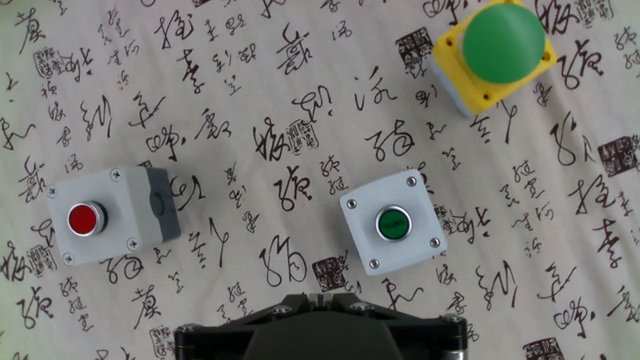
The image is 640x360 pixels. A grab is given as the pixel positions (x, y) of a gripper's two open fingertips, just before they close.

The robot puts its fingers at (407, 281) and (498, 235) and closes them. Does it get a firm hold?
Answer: No

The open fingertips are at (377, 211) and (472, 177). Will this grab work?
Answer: No

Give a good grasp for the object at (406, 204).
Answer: [[342, 238], [442, 202]]

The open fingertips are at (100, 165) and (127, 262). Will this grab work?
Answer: Yes

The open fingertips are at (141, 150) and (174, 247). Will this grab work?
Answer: No

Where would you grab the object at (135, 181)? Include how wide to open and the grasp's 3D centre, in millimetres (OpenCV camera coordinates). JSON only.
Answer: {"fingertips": [[77, 171], [119, 264]], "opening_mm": 90, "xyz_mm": [-198, 27, 398]}

